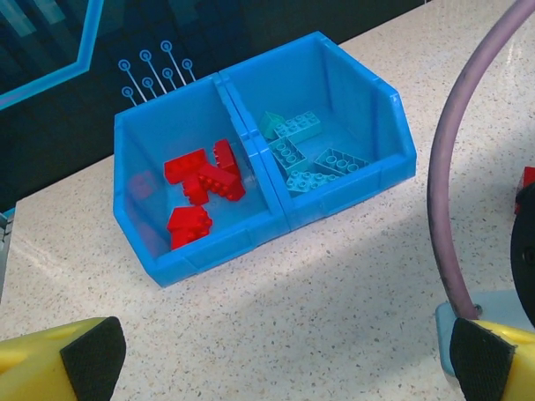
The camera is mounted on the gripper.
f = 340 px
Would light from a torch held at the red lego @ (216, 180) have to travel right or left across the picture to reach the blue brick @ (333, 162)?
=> Right.
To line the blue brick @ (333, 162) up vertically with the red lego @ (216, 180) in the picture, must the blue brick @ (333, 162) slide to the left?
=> Yes.
